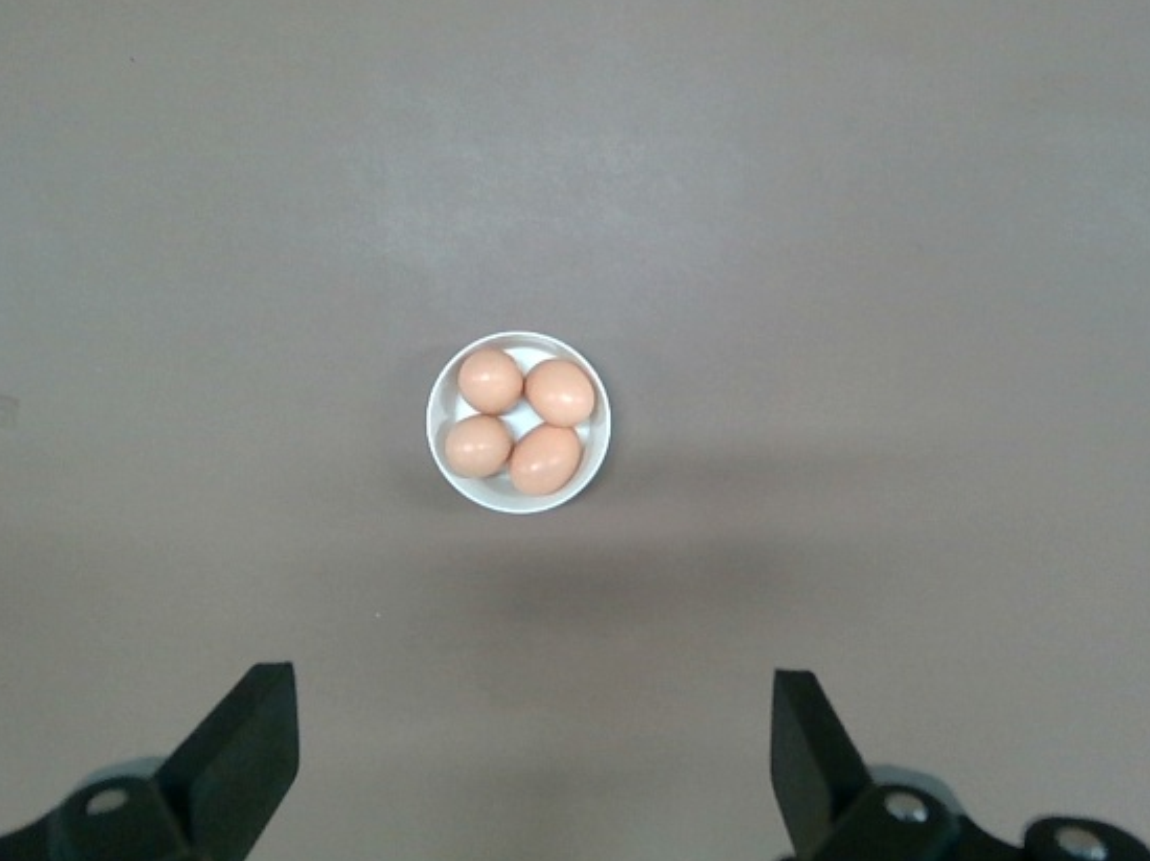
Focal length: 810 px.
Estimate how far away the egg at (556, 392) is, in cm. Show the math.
Physical span: about 4.5 cm
Edges: (525, 392), (594, 392)
Apparent span = 594 - 525 = 69 px
Depth = focal length * physical span / apparent span = 810 * 4.5 / 69 = 52.8 cm
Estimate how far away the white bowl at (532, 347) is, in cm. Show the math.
Physical span: about 11.9 cm
Edges: (427, 423), (609, 423)
Apparent span = 609 - 427 = 182 px
Depth = focal length * physical span / apparent span = 810 * 11.9 / 182 = 53.0 cm
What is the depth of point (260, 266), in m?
0.556
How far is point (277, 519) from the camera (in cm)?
57.5
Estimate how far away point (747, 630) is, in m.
0.590
